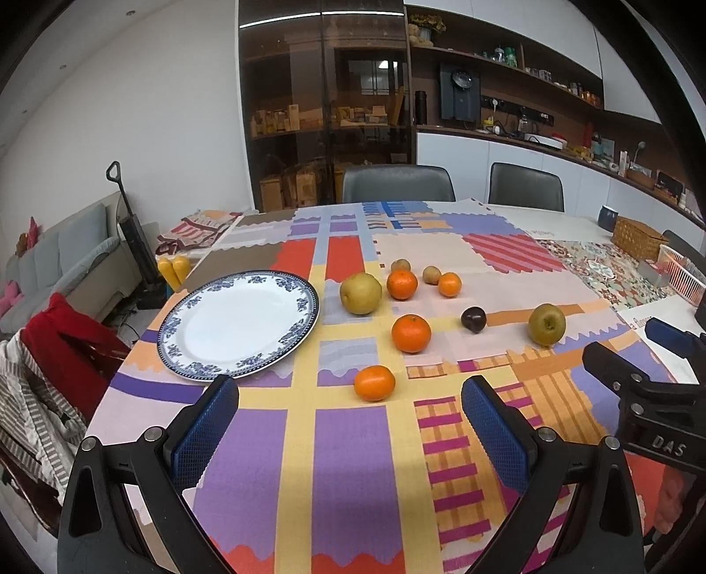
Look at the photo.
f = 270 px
**Quick one: depth of the dark plum located at (x=473, y=319) in inches?**
The dark plum located at (x=473, y=319) is at a depth of 10.9 inches.

**From this vantage point, how far off is the green apple located at (x=547, y=325) in inches?**
The green apple located at (x=547, y=325) appears at a camera distance of 9.5 inches.

**How far does the yellow pear located at (x=361, y=292) lie from the point of view of this shot in inches?**
The range from the camera to the yellow pear located at (x=361, y=292) is 11.8 inches.

